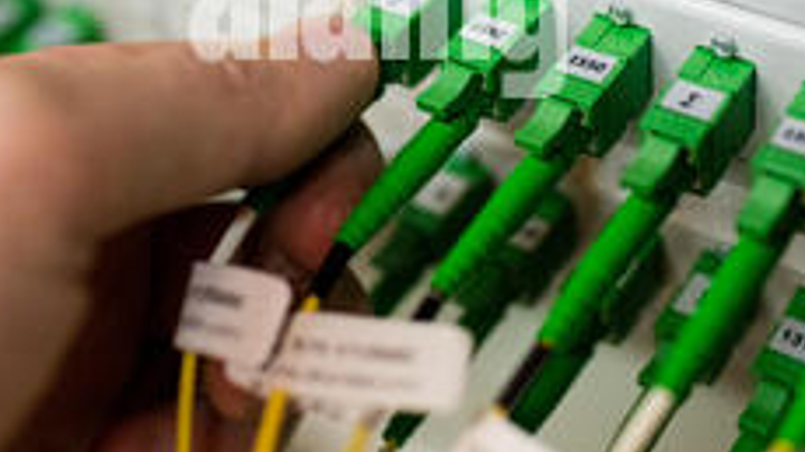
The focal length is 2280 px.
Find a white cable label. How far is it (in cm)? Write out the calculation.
Position in the image: (372, 362)
Opposite edges: (271, 362), (463, 366)
Apparent size = √((463 − 271)² + (366 − 362)²) = 192 px
Actual size ≈ 2.6 cm
Distance = focal length × actual size / apparent size = 2280 × 2.6 / 192 = 30.9 cm
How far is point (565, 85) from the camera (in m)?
0.325
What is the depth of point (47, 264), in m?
0.301
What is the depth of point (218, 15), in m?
0.398
